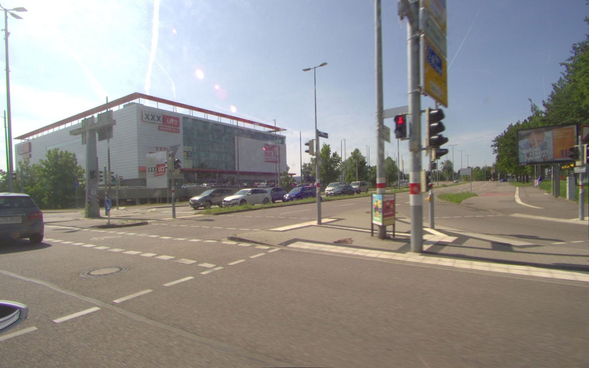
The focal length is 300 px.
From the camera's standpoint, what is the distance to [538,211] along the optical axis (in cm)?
1610

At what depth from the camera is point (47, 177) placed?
41.4 m

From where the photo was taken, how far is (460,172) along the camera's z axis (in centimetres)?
3310

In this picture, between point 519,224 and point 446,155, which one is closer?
point 446,155

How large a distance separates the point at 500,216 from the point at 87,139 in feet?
87.6

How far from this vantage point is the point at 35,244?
8.88 metres

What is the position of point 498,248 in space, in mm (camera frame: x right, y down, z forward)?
(5018, 1404, 7432)

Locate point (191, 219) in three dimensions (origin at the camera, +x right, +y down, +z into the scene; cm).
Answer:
(-536, 148, 1563)

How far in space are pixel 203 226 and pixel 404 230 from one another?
7.77 m

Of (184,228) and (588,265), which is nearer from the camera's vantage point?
(588,265)

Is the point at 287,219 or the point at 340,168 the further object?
the point at 340,168

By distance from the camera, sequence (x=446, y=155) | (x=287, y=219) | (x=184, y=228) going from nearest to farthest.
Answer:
(x=446, y=155) → (x=184, y=228) → (x=287, y=219)

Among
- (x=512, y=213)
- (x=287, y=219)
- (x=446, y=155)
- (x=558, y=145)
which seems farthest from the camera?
(x=558, y=145)

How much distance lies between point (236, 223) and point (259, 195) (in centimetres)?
1147

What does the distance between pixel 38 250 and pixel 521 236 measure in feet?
45.2

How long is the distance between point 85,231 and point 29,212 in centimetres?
378

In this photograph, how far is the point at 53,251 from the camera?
25.2ft

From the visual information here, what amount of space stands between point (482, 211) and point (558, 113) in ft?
69.4

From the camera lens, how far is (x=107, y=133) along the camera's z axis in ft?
65.0

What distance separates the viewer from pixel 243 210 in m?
19.3

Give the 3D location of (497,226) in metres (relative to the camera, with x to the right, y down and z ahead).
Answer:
(7.77, 1.36, 11.55)

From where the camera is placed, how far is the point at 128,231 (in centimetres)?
1162

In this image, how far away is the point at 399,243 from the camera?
8.02m
